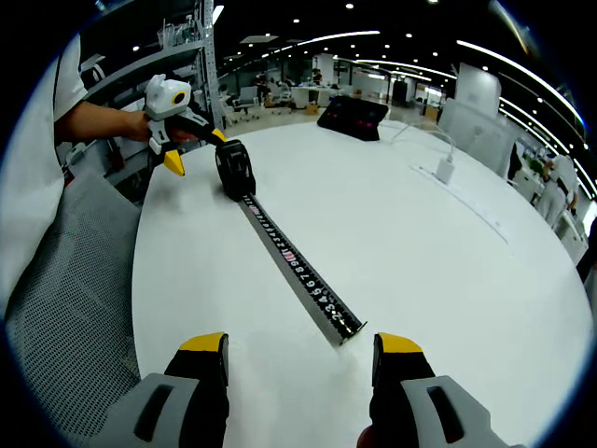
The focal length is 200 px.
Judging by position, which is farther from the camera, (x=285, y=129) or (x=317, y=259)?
(x=285, y=129)

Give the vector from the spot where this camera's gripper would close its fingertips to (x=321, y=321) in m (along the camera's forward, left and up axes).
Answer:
(0.036, -0.014, -0.012)

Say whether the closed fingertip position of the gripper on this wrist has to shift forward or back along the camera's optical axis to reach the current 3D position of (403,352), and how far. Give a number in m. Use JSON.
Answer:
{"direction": "back", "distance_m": 0.051}

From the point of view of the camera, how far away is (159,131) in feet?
0.780

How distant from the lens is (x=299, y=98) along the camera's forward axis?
150.55 inches

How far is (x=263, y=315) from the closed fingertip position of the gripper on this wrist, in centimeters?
5.5

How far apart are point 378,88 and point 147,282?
6103 millimetres

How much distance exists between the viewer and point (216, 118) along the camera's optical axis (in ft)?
2.825

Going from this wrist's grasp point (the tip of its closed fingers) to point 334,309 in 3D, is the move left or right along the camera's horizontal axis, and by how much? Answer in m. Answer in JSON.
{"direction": "right", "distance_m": 0.025}

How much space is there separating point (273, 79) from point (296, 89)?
3.868ft

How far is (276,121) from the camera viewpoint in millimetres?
3279

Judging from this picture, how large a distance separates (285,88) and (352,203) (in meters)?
5.299

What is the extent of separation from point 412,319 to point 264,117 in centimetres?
452.3

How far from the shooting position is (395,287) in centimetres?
18.0

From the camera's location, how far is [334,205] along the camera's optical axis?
28.0 centimetres

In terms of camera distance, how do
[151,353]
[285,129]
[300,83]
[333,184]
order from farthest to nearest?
[300,83]
[285,129]
[333,184]
[151,353]

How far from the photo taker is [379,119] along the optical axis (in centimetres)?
47.4

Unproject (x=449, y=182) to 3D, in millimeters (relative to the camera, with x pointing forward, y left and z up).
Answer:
(334, -328, 121)

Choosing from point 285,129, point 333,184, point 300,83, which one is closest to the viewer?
point 333,184

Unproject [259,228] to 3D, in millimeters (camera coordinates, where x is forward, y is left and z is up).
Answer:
(244, 51, 11)

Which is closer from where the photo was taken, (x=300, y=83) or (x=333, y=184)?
(x=333, y=184)

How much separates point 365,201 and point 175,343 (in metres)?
0.302

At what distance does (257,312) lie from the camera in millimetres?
167

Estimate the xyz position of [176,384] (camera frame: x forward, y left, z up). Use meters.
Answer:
(0.052, 0.051, -0.060)

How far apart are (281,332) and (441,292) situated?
17.0 centimetres

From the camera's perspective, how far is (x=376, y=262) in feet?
0.661

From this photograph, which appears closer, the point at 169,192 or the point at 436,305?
the point at 436,305
